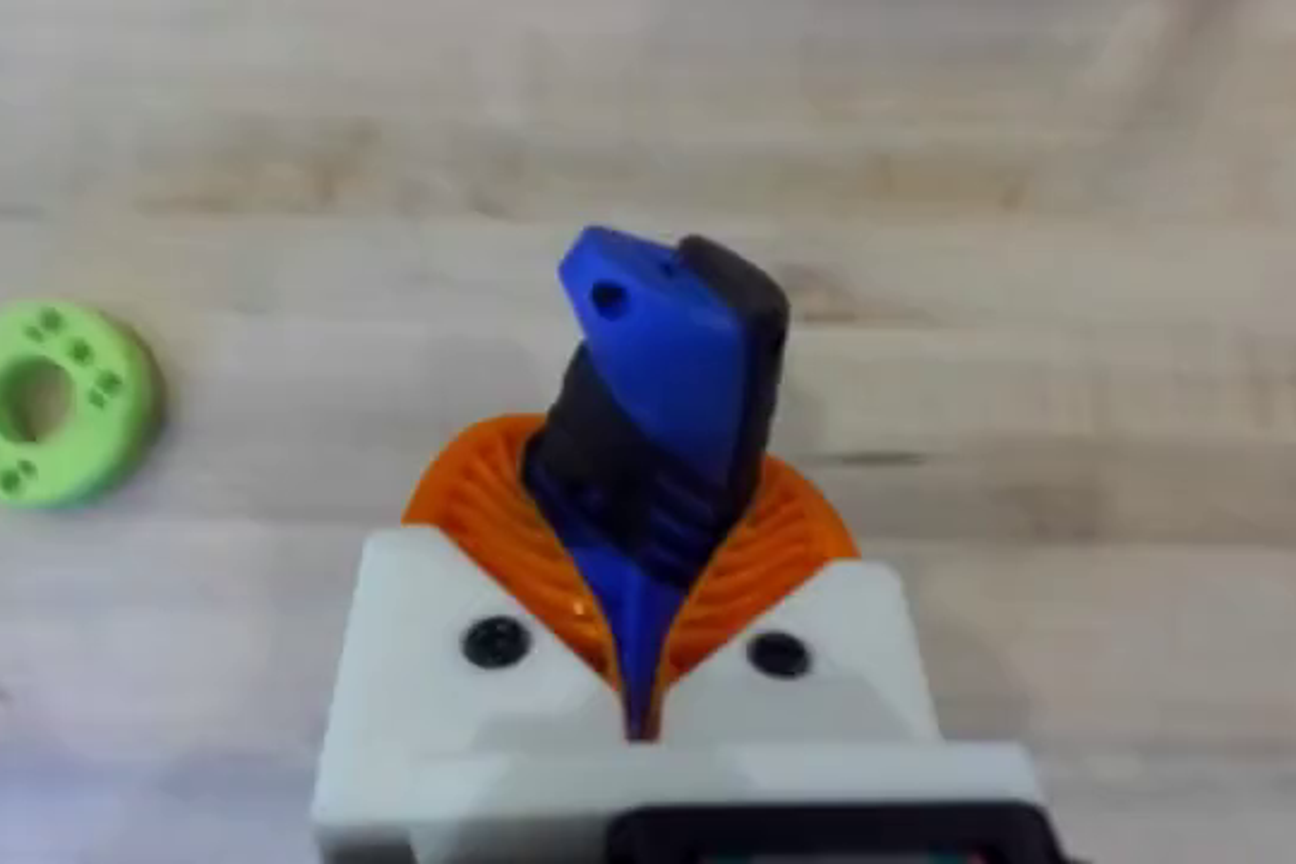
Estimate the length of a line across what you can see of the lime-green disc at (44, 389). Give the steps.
Real size: about 9.1 cm
Endpoints: (44, 303), (44, 505)
Apparent size = 505 - 303 = 202 px
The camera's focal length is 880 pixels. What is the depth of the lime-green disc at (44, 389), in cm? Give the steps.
Depth = focal length * real size / apparent size = 880 * 9.1 / 202 = 39.6 cm
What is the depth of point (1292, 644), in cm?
37.4
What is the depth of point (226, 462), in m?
0.399
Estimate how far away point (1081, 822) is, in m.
0.359
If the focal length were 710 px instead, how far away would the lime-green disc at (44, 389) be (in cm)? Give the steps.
Depth = focal length * real size / apparent size = 710 * 9.1 / 202 = 32.0 cm
